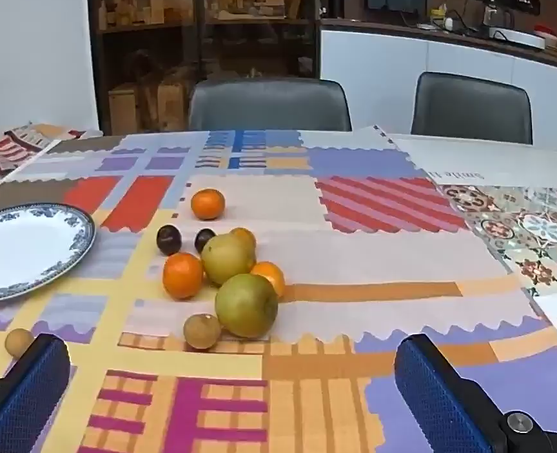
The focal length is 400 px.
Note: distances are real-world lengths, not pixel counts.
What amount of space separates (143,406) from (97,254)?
211 millimetres

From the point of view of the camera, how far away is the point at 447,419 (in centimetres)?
7.8

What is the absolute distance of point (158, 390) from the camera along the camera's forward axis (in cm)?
25.2

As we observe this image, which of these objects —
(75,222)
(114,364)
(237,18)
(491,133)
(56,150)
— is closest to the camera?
(114,364)

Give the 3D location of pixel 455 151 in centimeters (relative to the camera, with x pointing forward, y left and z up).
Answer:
(76.7, -37.4, 15.2)

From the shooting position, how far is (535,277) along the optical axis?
37.8 centimetres

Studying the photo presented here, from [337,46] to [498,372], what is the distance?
1182 millimetres

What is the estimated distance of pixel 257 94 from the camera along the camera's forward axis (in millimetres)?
867

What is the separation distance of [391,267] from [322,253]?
0.243 feet

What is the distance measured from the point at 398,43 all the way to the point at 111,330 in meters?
1.28

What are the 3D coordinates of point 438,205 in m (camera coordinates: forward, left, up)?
(0.526, -0.225, 0.028)

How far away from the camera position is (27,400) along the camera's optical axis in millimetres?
73

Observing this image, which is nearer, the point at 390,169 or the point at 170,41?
the point at 390,169

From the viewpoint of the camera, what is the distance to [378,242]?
17.22 inches

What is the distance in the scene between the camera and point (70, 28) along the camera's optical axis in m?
1.46

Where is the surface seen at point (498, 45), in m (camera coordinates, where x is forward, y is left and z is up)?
(1.215, -0.845, 0.660)

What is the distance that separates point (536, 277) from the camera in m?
0.38

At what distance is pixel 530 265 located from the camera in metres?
0.40

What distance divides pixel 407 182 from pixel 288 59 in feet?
3.43

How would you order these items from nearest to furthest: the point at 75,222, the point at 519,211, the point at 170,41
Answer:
the point at 75,222 < the point at 519,211 < the point at 170,41

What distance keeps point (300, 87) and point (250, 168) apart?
350 mm

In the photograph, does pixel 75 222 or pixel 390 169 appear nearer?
pixel 75 222
